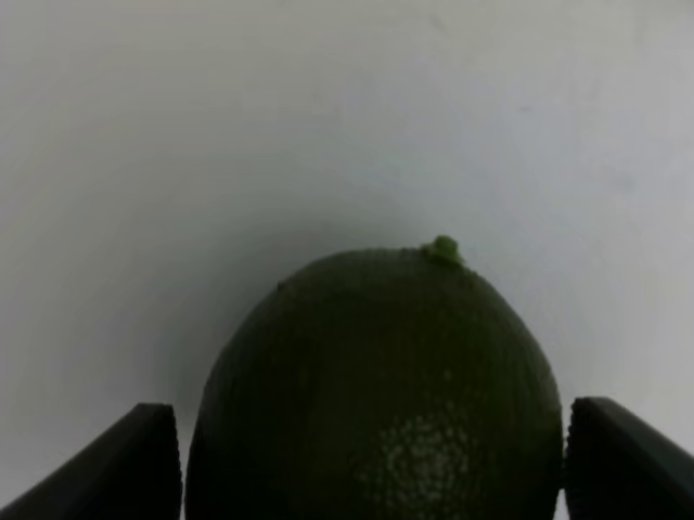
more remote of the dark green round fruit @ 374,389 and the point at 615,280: The point at 615,280
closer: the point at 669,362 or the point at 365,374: The point at 365,374
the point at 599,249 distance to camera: 0.136 m
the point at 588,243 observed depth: 0.135 m
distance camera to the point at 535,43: 0.128 m
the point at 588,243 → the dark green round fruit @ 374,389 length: 0.066 m
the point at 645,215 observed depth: 0.134 m
